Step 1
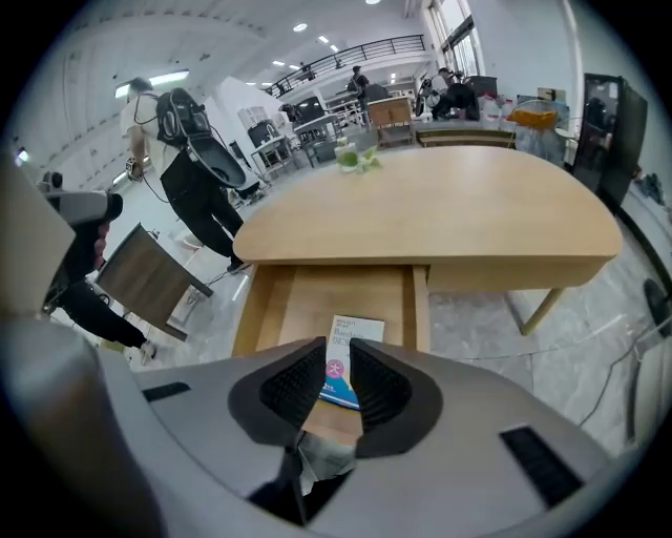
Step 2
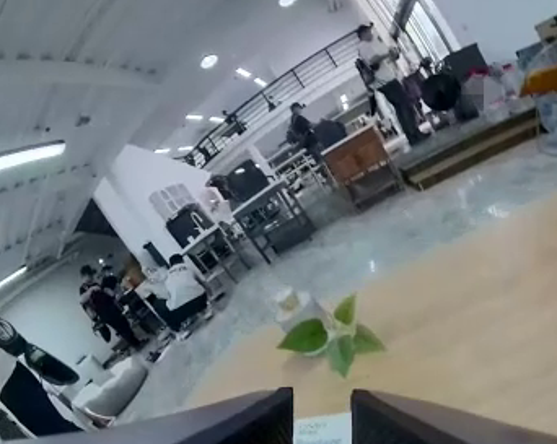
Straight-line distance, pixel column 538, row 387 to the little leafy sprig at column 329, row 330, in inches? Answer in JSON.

{"value_in": 10.0}

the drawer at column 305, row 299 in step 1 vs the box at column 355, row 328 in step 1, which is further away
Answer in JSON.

{"value": "drawer"}

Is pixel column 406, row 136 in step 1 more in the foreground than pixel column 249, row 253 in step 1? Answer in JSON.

{"value": false}

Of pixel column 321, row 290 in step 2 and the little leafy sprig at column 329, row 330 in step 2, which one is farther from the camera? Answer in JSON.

{"value": "pixel column 321, row 290 in step 2"}

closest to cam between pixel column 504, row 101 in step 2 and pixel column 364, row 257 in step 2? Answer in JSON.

{"value": "pixel column 364, row 257 in step 2"}

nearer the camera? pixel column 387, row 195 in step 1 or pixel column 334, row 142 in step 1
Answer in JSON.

{"value": "pixel column 387, row 195 in step 1"}

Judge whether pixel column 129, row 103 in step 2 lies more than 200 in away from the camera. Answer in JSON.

{"value": false}

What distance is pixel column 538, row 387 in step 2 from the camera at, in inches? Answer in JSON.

{"value_in": 3.7}

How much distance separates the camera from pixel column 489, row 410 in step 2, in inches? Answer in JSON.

{"value_in": 4.4}

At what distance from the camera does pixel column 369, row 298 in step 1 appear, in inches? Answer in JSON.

{"value_in": 11.3}

